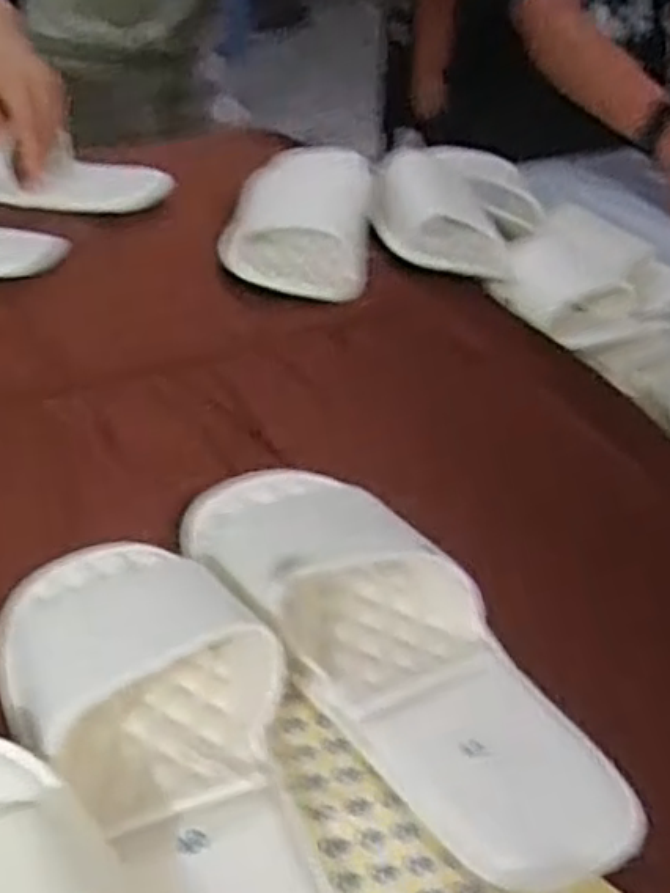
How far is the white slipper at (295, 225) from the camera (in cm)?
78.1
